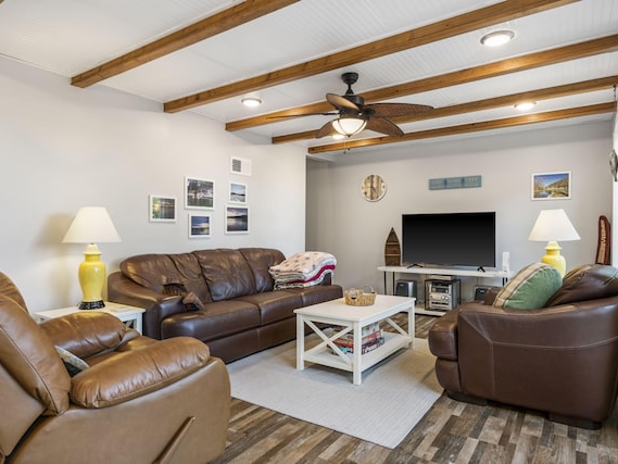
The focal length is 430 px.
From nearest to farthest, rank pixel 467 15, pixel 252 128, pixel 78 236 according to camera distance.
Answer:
pixel 467 15 < pixel 78 236 < pixel 252 128

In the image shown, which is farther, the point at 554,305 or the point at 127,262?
the point at 127,262

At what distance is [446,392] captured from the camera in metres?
2.96

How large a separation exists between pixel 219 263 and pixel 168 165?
1168mm

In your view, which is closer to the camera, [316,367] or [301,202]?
[316,367]

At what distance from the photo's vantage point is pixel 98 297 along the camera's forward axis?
3357 millimetres

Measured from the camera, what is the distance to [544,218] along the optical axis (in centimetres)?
416

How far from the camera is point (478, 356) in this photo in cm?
268

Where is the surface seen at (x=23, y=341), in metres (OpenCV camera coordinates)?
(-0.94, 0.36, 1.39)

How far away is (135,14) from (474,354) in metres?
2.97

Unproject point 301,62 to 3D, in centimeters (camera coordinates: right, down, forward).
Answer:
(-6, -132, 330)

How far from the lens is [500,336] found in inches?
102

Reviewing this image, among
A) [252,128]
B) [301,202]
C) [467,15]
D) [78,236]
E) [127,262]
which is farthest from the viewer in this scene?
[301,202]

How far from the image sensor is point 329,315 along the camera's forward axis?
3.28 metres

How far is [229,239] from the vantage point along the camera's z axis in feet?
17.2

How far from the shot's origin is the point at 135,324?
3292 mm

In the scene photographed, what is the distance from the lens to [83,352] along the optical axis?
7.37 ft

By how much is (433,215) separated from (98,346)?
15.8 ft

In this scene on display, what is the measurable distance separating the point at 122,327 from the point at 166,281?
1.44 metres

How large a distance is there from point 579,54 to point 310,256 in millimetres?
3186

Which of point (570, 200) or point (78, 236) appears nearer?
point (78, 236)

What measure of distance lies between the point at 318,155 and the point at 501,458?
5505 mm

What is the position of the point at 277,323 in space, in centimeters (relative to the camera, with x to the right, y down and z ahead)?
(-31, 88, 411)
